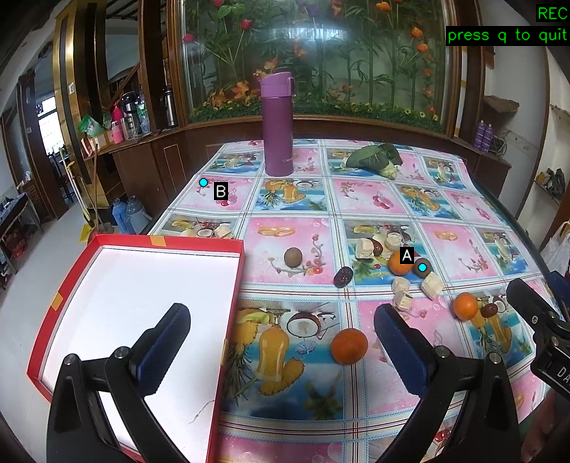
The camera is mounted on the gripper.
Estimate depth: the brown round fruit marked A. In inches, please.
9.2 in
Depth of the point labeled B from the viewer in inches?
17.4 in
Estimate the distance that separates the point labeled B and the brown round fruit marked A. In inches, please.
17.1 in
